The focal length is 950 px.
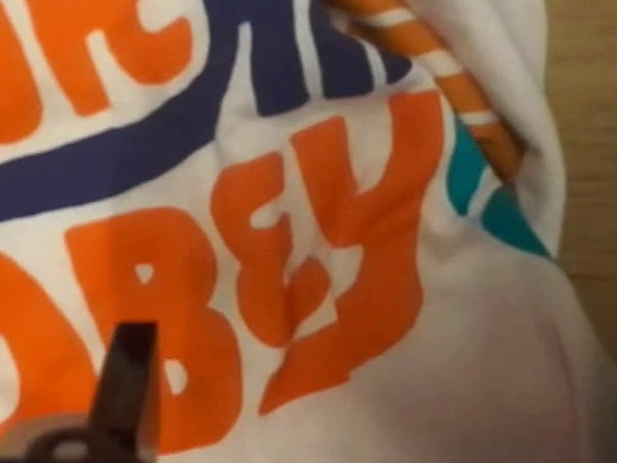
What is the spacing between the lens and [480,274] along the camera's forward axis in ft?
0.600

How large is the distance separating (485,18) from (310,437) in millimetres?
88

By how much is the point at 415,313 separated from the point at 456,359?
0.038ft

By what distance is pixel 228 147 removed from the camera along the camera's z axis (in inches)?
7.30

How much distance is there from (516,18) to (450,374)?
0.230 ft

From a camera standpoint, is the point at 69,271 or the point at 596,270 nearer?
the point at 69,271

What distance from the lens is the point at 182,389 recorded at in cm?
19.4

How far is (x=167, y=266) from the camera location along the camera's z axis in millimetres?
190

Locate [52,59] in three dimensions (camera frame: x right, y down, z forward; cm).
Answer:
(-5.0, -3.4, 18.1)

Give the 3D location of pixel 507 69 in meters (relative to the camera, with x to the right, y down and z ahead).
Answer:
(0.038, -0.031, 0.186)

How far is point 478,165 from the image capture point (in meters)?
0.186

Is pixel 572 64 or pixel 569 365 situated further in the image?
pixel 572 64

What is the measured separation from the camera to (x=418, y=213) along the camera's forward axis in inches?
7.32

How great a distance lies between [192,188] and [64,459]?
0.085m

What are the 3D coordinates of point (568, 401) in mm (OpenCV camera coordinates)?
(47, 31, 179)

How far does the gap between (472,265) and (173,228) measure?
0.059 m

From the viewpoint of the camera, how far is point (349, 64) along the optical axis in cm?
18.2

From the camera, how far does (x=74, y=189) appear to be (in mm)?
189

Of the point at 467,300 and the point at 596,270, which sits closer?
the point at 467,300

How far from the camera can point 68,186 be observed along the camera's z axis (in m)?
0.189

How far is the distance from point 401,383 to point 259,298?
0.032 meters
